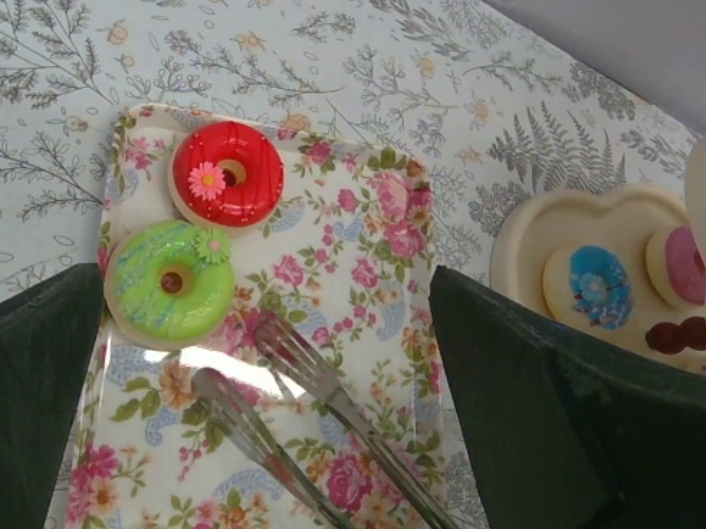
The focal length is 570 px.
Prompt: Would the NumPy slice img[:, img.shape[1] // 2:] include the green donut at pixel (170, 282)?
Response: no

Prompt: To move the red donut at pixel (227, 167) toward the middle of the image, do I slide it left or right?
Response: right

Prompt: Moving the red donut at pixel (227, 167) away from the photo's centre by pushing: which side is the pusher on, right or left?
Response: right

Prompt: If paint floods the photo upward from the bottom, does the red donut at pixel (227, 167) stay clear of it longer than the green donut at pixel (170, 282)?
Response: yes

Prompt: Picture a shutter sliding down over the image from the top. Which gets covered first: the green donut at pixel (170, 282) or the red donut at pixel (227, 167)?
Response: the red donut

